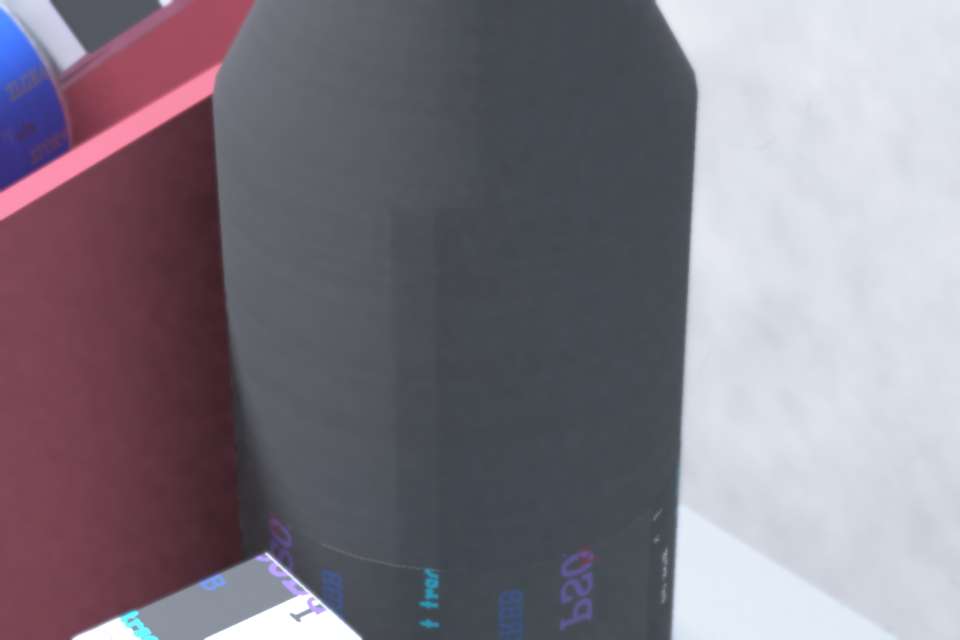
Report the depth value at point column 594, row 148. 44.7 cm
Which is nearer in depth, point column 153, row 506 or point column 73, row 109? point column 153, row 506
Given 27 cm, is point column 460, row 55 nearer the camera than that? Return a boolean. false
